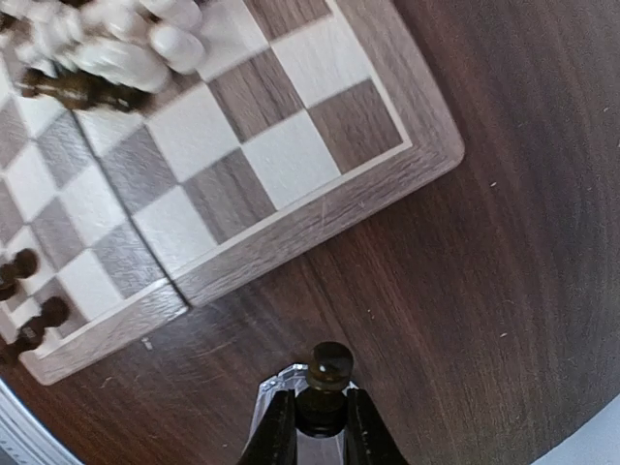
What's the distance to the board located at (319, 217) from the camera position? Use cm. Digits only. 13.6
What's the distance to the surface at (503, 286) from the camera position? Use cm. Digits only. 18.4
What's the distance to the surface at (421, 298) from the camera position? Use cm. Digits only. 18.0
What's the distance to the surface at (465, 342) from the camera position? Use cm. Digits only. 19.3
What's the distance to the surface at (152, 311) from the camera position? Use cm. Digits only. 14.0
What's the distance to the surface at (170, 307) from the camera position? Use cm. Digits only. 14.0
